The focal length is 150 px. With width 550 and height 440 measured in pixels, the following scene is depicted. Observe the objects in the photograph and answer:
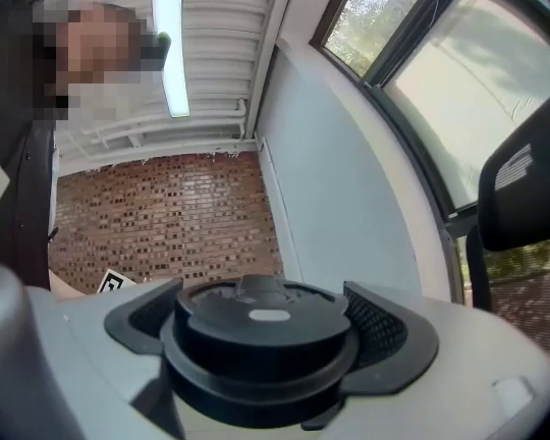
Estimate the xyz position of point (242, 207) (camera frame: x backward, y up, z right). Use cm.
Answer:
(-169.5, 14.2, -35.8)

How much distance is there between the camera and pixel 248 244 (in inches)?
62.88

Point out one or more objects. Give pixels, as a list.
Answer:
- pale cream travel cup (229, 430)

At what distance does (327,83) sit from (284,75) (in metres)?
0.628

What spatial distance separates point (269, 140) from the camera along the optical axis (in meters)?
1.518

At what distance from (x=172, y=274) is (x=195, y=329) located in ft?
5.386

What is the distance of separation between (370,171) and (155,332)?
68.4 cm

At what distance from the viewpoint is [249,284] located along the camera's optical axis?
0.324 ft

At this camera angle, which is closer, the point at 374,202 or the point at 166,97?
the point at 374,202

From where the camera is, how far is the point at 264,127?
5.264 ft

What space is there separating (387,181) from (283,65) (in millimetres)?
1249

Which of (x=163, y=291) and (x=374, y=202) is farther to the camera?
(x=374, y=202)

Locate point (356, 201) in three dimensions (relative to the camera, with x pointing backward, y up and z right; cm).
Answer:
(-63.4, 7.8, 35.8)

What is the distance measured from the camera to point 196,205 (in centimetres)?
154.1

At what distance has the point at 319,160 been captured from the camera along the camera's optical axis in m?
0.832

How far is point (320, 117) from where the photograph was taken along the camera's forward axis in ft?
2.407

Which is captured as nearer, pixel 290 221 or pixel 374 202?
pixel 374 202

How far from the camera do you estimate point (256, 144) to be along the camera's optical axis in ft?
6.571
